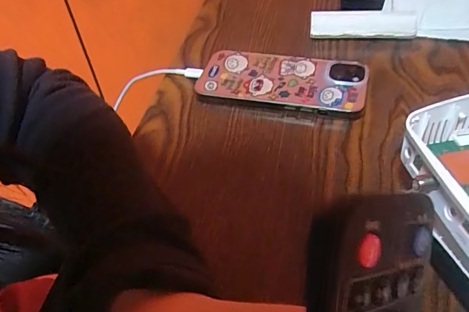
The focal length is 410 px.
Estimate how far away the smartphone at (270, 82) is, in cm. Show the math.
Edge pixels: (199, 76), (367, 91)
True size parallel to the image plane ≈ 14.3 cm
Size in the image = √((367 − 199)² + (91 − 76)²) = 169 px
Depth = focal length × true size ÷ size in the image = 410 × 14.3 ÷ 169 = 34.7 cm
